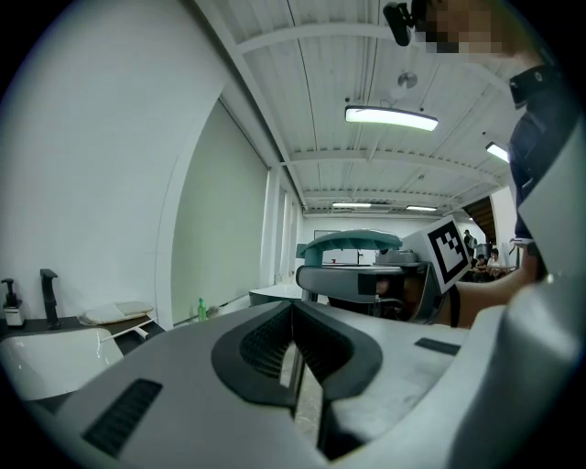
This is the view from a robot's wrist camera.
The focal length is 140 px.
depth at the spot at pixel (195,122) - 67.3 cm.
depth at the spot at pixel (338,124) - 169.4 cm.
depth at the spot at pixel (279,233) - 308.8 cm.
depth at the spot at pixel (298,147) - 230.0 cm.
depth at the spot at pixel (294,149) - 237.7 cm.
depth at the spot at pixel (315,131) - 189.9 cm.
